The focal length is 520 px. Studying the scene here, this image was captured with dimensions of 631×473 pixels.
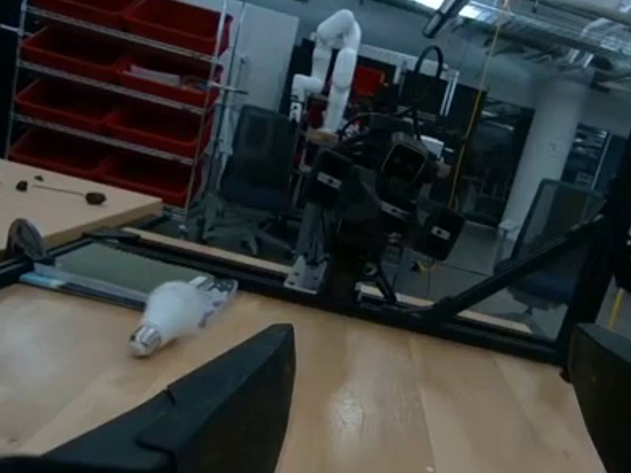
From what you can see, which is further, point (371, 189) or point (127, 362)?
point (371, 189)

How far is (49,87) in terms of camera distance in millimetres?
3374

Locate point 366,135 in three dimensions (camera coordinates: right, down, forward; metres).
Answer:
(0.069, -0.133, 0.694)

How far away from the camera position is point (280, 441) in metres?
0.096

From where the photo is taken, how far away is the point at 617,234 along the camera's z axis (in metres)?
0.683

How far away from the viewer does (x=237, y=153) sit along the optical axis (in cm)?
350.3

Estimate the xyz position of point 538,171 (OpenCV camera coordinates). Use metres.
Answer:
(2.136, -0.628, 4.776)

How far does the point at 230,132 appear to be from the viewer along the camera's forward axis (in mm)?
3642

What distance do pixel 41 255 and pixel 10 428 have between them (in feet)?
1.063

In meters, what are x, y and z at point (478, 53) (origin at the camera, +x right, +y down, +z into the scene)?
(1.564, -1.746, 4.862)

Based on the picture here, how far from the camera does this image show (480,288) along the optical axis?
744 mm

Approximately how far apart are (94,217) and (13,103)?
284.4cm

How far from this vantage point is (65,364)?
481 millimetres

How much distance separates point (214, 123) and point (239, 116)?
0.165 m

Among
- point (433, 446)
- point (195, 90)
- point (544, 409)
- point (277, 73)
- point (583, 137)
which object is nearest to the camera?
point (433, 446)

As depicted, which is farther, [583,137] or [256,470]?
[583,137]

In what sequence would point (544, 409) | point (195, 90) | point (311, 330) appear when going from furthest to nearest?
point (195, 90) → point (311, 330) → point (544, 409)

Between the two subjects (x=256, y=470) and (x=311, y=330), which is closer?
(x=256, y=470)

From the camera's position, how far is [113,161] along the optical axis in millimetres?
3336

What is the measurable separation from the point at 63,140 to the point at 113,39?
26.55 inches

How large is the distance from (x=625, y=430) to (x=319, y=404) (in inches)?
17.61

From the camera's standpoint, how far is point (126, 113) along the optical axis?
335.1cm

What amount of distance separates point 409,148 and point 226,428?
61.0 cm
